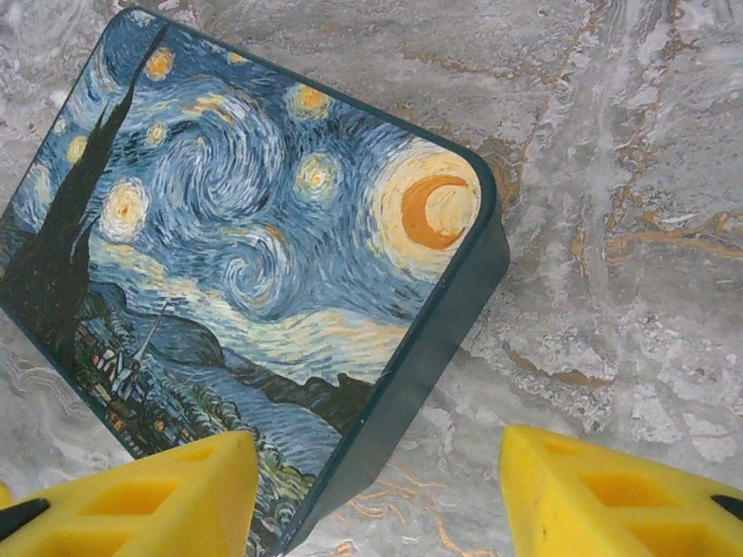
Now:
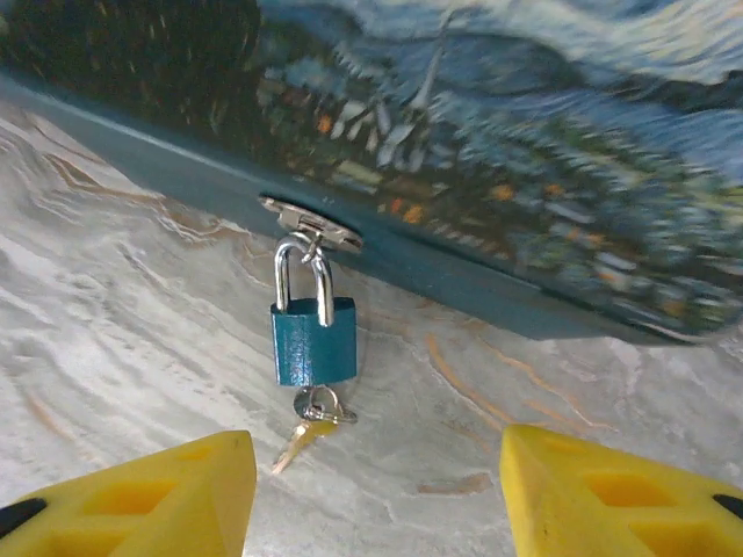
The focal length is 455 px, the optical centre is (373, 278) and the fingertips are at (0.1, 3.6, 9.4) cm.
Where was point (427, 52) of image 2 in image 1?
[150, 325]
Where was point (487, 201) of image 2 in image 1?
[151, 428]
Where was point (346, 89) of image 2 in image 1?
[110, 340]
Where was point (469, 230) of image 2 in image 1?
[139, 443]
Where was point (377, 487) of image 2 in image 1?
out of view
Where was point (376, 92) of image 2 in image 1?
[122, 345]
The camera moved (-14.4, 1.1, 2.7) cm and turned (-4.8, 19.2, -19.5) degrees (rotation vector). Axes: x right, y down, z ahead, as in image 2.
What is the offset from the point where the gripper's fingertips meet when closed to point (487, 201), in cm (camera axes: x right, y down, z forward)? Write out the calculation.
Match in image 1: (151, 428)
Lens distortion: small
With the camera's turn undone = (151, 428) rotated by (4.8, -19.2, 19.5) degrees = (-122, 290)
Disparity in x = -122 - 487 = -609 px
Pixels from centre = -122 - 373 = -495 px
Depth = (focal length · move right - pixels from centre · move ahead) / disparity = (455 · (-14.4) - (-495) · 2.7) / (-609) = (-6552 - (-1336.5)) / (-609) = -5215.5 / (-609) = 8.6 cm
Right of the camera = (x - centre x) · depth / focal length = (487 - 373) · 8.6 / 455 = 2.2 cm
Down from the camera = (y - centre y) · depth / focal length = (201 - 278) · 8.6 / 455 = -1.5 cm
From the fingertips = (right, down, depth) - fingertips = (2.2, -1.5, 8.6) - (0.1, 3.6, 9.4) = (2.1, -5.1, -0.8) cm
Between the fingers? no
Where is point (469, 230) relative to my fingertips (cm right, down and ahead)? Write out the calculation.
Match in image 1: (139, 443)
Lens distortion: small
With the camera's turn undone = (139, 443) rotated by (4.8, -19.2, 19.5) degrees = (-147, 303)
Disparity in x = -147 - 469 = -616 px
Pixels from centre = -147 - 373 = -520 px
Depth = (focal length · move right - pixels from centre · move ahead) / disparity = (455 · (-14.4) - (-520) · 2.7) / (-616) = (-6552 - (-1404)) / (-616) = -5148 / (-616) = 8.4 cm
Right of the camera = (x - centre x) · depth / focal length = (469 - 373) · 8.4 / 455 = 1.8 cm
Down from the camera = (y - centre y) · depth / focal length = (230 - 278) · 8.4 / 455 = -0.9 cm
From the fingertips = (right, down, depth) - fingertips = (1.8, -0.9, 8.4) - (0.1, 3.6, 9.4) = (1.7, -4.5, -1.0) cm
Between the fingers? no
